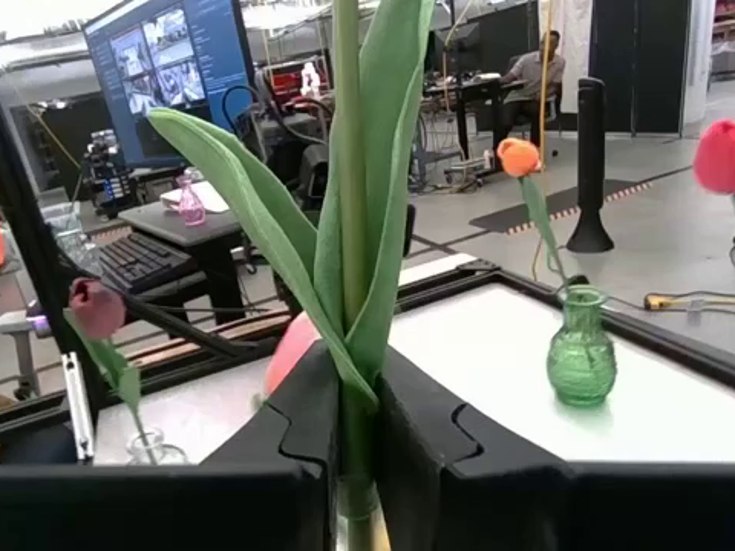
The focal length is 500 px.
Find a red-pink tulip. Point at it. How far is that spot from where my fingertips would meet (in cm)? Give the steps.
Where the fingertips would meet: at (350, 362), depth ≈ 10.9 cm
Red-pink tulip: at (729, 161), depth ≈ 28.4 cm
Ahead = object depth - fingertip depth = 28.4 - 10.9 = 17.5 cm
Right of the fingertips ≈ 23.8 cm
Down from the fingertips ≈ -8.6 cm
Straight-line distance = √(ahead² + right² + down²) = √(17.5² + 23.8² + (-8.6)²) = 30.8 cm
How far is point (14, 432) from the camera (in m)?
0.75
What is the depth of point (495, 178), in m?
5.08
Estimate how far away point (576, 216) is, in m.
3.57
